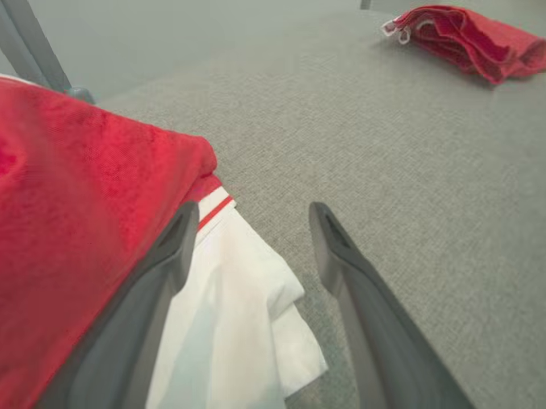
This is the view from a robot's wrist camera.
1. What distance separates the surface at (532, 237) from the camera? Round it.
Approx. 22 cm.
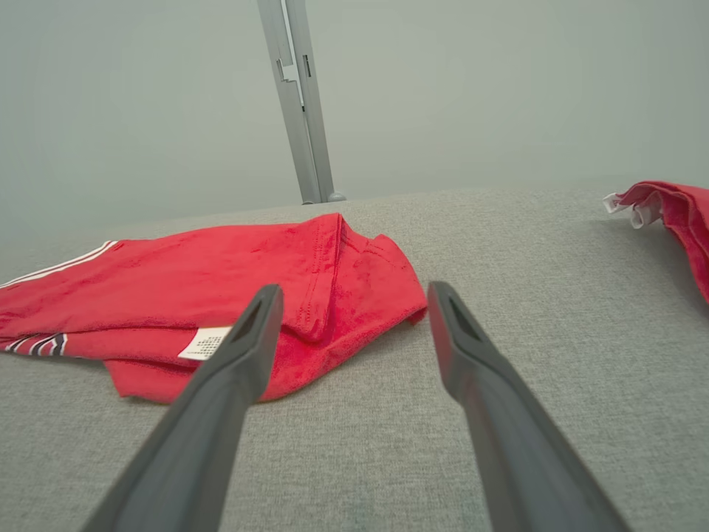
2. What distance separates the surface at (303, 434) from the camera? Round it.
Approx. 19 cm.
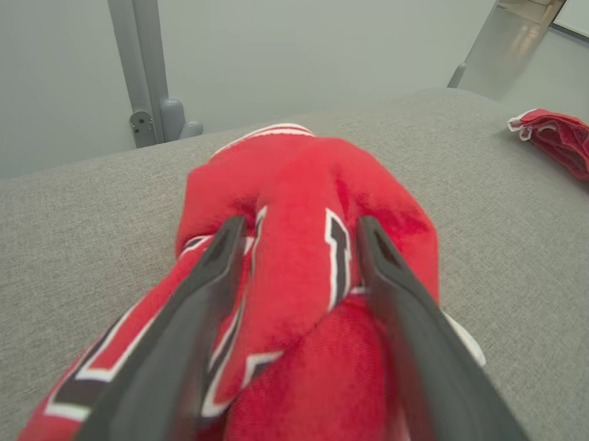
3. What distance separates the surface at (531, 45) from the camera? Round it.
Approx. 255 cm.
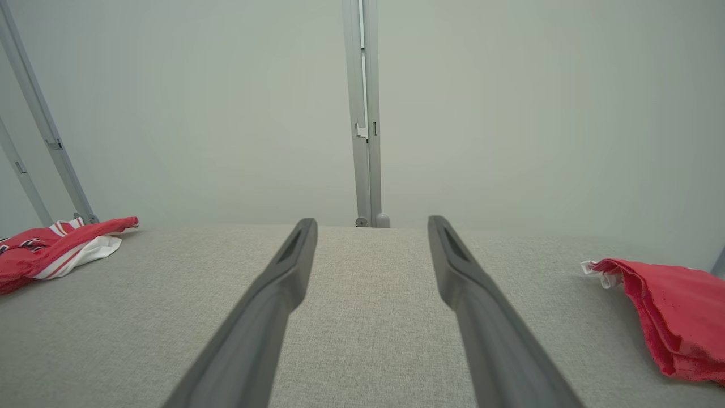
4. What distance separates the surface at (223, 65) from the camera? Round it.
Approx. 71 cm.
